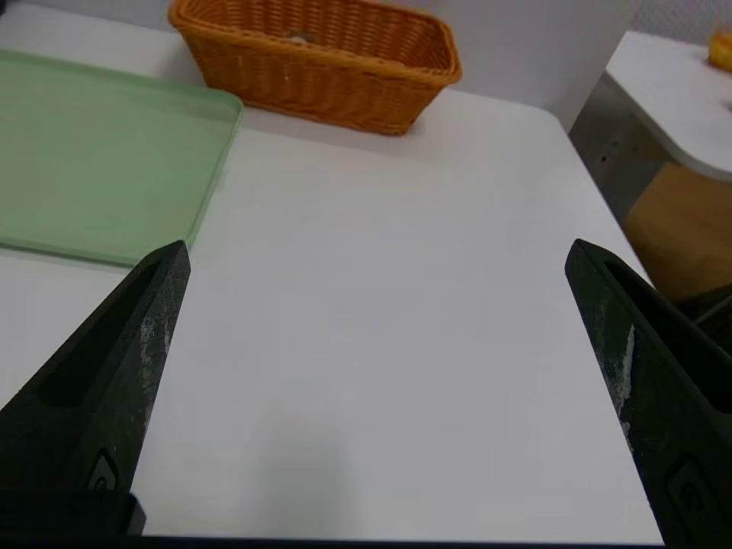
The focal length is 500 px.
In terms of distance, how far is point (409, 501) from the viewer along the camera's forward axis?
0.270m

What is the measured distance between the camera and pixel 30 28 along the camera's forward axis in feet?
1.814

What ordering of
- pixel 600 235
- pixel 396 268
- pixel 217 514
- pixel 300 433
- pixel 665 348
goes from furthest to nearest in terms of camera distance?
1. pixel 600 235
2. pixel 396 268
3. pixel 300 433
4. pixel 217 514
5. pixel 665 348

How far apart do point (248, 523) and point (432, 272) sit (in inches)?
9.23

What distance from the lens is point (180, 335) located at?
1.015ft

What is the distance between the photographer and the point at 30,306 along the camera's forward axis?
297 millimetres

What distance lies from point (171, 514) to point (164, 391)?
7.0cm

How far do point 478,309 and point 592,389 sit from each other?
0.095m

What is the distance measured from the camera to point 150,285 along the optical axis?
0.323 ft

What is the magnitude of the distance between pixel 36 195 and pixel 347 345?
26.5 centimetres

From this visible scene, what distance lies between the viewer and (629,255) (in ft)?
1.605

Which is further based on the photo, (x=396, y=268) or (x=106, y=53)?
(x=106, y=53)

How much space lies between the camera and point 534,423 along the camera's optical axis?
1.066 ft

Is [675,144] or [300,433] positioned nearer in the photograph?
[300,433]

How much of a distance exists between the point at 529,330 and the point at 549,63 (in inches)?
17.51

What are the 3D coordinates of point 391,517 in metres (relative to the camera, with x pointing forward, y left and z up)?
(0.262, -0.013, -0.129)

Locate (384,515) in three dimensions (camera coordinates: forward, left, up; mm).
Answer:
(262, -10, -128)

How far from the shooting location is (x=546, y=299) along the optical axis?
0.414 meters

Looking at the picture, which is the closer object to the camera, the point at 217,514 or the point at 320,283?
the point at 217,514

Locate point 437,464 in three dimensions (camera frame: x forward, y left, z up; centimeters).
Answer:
(28.9, -4.1, -11.0)

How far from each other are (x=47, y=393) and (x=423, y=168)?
47.6 centimetres

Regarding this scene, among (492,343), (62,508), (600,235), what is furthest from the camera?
(600,235)

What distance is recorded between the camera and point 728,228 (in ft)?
7.324
